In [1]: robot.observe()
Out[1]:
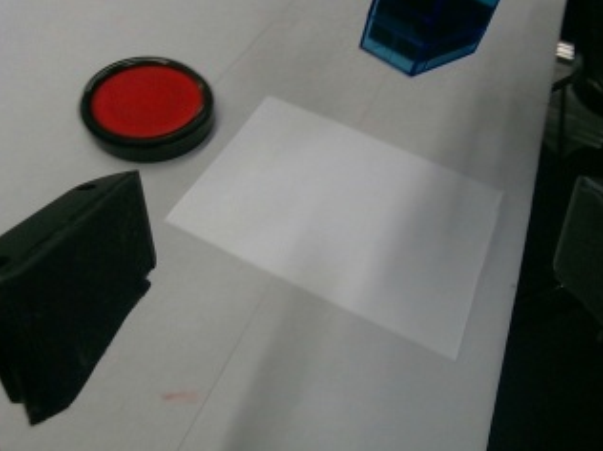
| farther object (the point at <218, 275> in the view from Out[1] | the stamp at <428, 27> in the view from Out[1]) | point at <218, 275> in the view from Out[1] |
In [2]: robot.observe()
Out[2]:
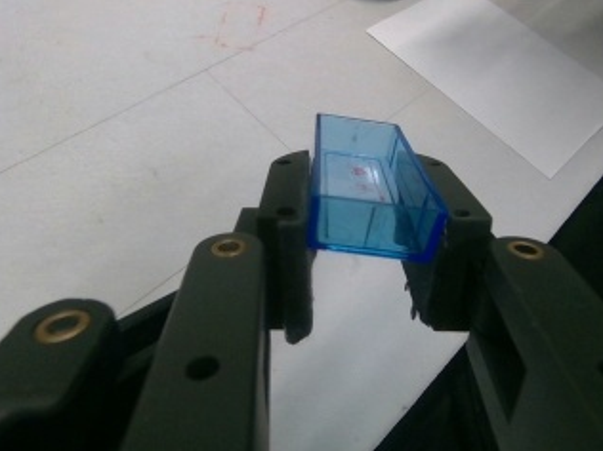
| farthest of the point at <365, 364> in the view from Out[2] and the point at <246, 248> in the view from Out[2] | point at <365, 364> in the view from Out[2] |
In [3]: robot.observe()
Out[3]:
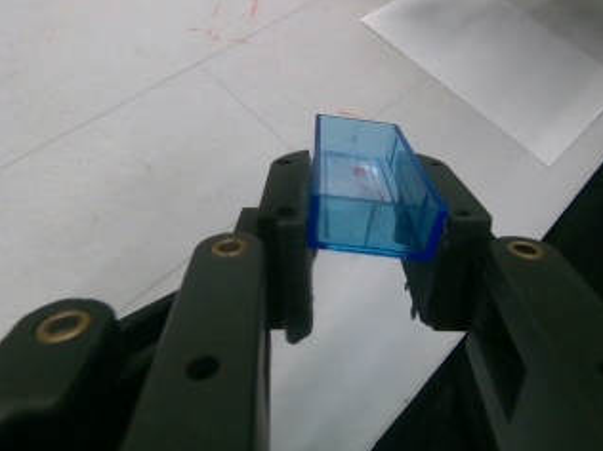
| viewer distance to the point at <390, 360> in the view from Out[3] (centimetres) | 16.8 |
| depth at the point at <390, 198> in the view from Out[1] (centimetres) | 21.8 |
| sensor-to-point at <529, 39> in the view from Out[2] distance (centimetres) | 27.9 |
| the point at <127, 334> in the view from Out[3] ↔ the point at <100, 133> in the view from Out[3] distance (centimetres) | 16.3 |
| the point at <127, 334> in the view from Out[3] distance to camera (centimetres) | 7.4 |
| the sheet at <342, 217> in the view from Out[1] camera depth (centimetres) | 20.9 |
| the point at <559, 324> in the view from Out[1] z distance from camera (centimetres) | 18.8 |
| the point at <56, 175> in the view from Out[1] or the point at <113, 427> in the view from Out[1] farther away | point at <56, 175> in the view from Out[1] |
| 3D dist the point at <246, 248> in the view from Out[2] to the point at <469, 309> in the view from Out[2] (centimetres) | 5.0 |
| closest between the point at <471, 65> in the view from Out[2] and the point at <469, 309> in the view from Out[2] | point at <469, 309> in the view from Out[2] |
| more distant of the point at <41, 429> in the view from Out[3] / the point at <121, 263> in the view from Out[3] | point at <121, 263> in the view from Out[3] |
